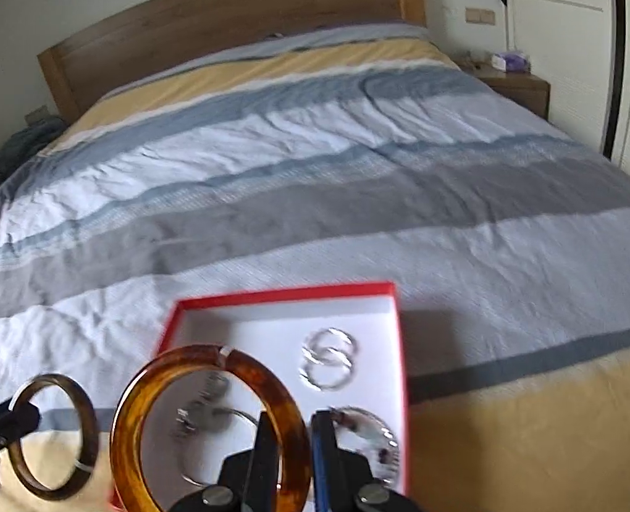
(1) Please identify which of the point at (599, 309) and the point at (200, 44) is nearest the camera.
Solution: point at (599, 309)
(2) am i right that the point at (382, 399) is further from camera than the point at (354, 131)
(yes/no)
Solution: No.
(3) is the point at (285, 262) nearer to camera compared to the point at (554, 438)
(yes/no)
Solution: No.
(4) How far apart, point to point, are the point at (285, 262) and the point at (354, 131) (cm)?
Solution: 39.4
